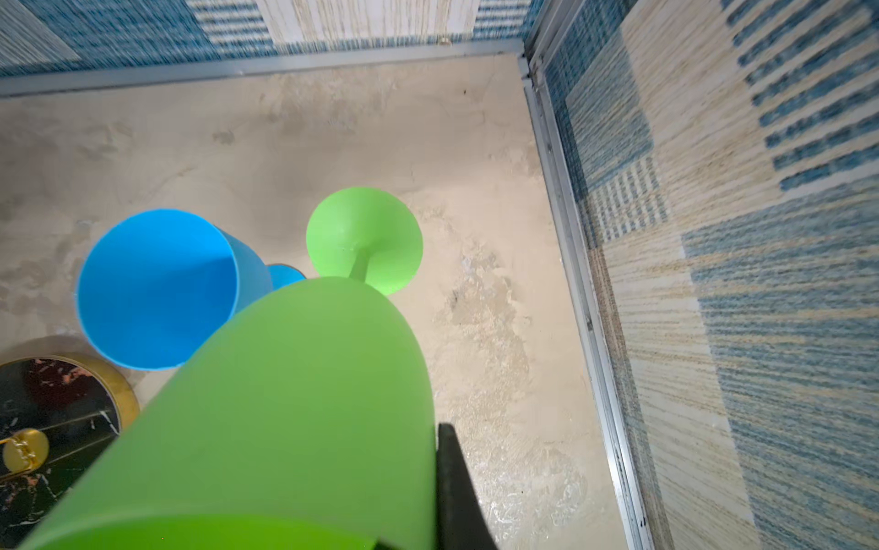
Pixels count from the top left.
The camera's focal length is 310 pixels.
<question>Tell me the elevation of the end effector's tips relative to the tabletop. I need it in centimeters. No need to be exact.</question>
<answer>25</answer>
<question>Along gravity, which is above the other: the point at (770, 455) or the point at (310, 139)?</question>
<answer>point at (770, 455)</answer>
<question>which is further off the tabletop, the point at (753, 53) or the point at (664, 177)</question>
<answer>point at (753, 53)</answer>
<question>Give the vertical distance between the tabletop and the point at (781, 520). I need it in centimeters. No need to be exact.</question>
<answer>12</answer>
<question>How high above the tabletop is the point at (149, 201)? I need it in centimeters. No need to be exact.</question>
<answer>0</answer>
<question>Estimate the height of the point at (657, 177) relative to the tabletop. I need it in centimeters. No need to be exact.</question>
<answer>9</answer>
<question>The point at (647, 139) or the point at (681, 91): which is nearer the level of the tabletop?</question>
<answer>point at (647, 139)</answer>
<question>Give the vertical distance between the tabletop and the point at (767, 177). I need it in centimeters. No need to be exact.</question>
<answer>18</answer>
